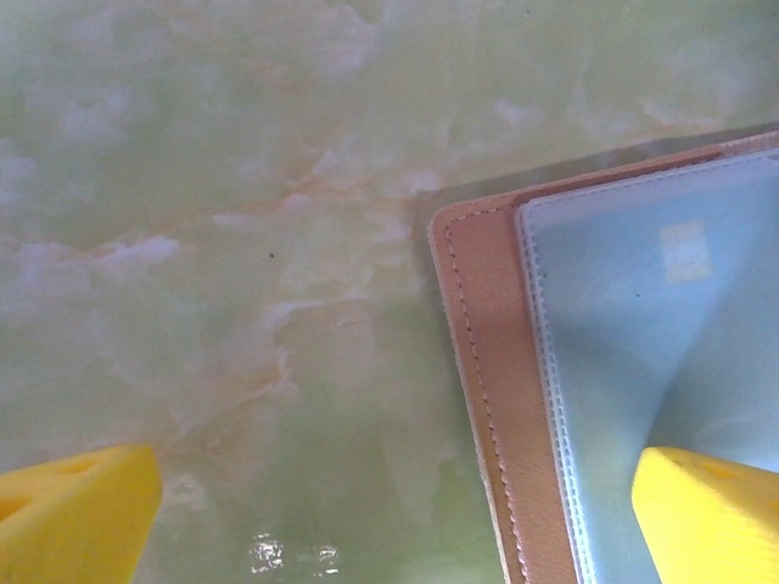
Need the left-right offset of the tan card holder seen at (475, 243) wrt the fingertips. 16 millimeters to the right
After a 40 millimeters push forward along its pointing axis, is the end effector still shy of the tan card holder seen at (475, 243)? No
